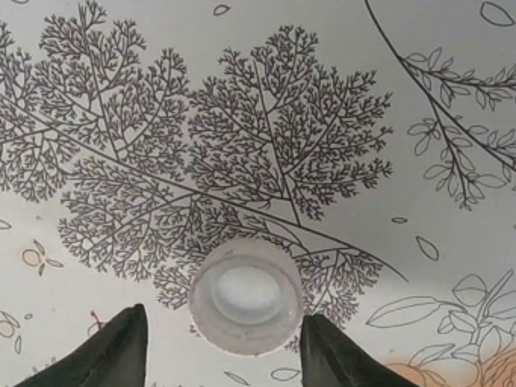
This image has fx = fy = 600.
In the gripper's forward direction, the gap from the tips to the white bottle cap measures 1 cm.
